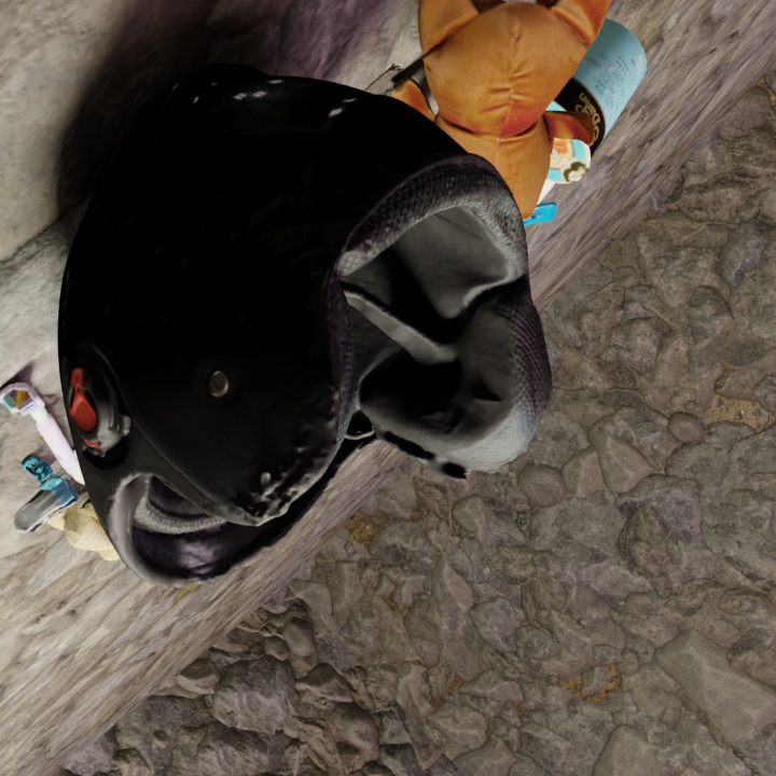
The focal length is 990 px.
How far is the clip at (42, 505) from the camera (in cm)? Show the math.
Opposite edges: (15, 527), (76, 483)
True size ≈ 6.1 cm
Size in the image = √((76 - 15)² + (527 - 483)²) = 75 px
Distance from the camera = focal length · true size / size in the image = 990 · 6.1 / 75 = 80.5 cm
